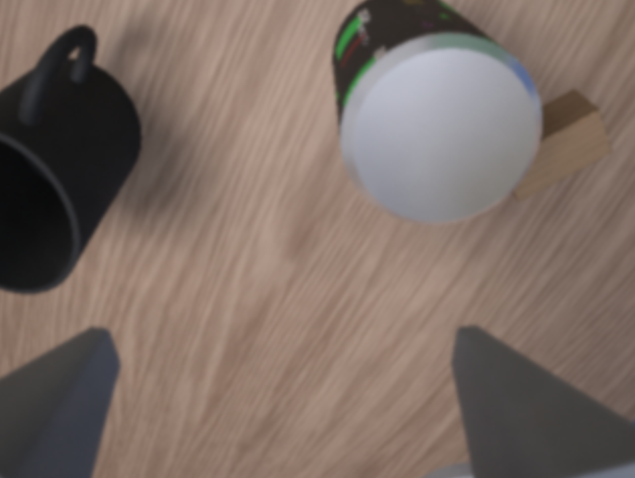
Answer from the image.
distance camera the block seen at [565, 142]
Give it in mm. 260 mm
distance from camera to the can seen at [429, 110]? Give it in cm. 17.2 cm
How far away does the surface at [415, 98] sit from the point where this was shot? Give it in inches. 6.7 in
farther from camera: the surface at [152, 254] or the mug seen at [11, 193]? The surface at [152, 254]
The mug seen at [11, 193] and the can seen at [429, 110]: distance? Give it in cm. 24.0 cm
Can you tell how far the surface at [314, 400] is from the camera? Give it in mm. 427 mm
